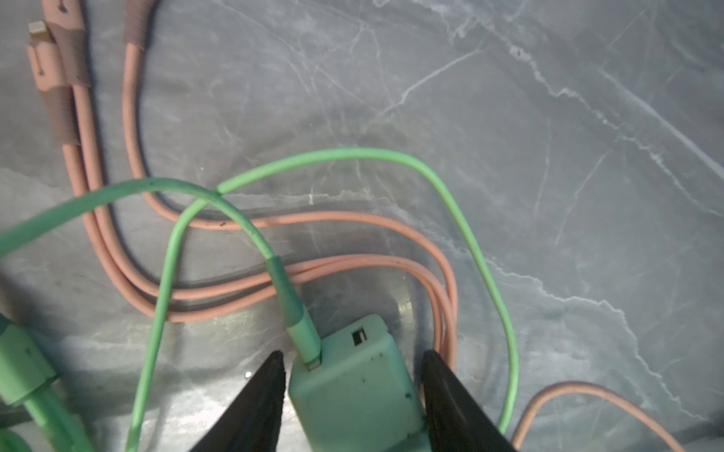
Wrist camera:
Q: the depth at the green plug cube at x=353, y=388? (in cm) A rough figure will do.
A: approx. 9cm
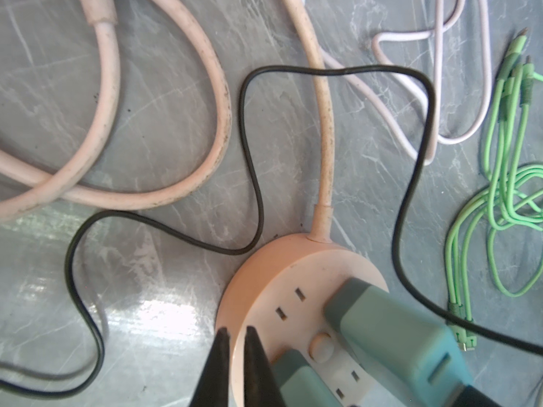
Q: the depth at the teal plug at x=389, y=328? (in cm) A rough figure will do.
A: approx. 10cm
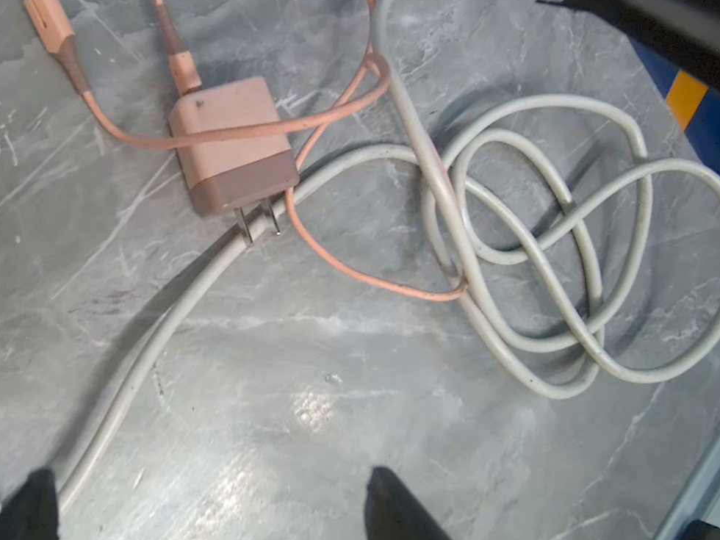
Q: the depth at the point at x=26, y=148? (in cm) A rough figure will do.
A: approx. 16cm
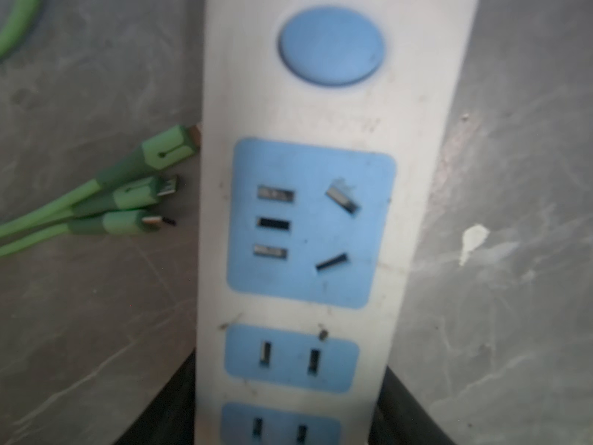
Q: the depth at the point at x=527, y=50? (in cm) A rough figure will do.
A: approx. 7cm
